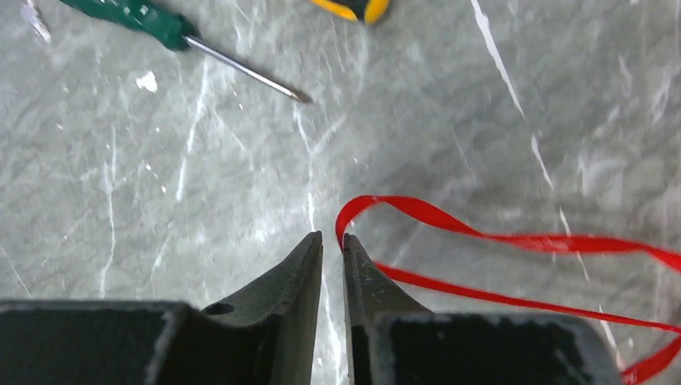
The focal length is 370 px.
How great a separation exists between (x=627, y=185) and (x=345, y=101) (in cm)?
15.4

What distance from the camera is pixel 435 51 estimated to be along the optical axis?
19.4 centimetres

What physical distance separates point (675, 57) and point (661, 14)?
2.2cm

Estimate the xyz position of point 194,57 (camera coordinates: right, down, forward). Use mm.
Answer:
(-82, -76, 209)

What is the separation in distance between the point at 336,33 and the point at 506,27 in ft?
0.29

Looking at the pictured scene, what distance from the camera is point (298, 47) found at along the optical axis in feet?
0.66

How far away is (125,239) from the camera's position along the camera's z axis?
226 millimetres

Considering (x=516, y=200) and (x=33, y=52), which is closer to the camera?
(x=516, y=200)

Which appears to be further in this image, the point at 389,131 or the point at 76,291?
the point at 76,291

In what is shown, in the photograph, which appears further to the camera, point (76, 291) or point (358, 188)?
point (76, 291)

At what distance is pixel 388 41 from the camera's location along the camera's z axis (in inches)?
7.73

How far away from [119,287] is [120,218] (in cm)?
4.3

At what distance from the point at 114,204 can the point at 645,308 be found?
305 millimetres

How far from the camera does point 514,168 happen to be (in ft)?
0.64

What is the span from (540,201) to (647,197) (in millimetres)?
53

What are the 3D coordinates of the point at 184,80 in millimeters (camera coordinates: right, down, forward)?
(-88, -64, 212)

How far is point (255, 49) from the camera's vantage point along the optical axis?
0.672 ft

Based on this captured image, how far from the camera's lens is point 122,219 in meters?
0.23

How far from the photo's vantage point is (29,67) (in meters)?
0.22

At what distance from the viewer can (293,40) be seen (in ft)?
0.66

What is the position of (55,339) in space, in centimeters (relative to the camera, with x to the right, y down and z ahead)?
(-2.5, 1.3, 3.2)
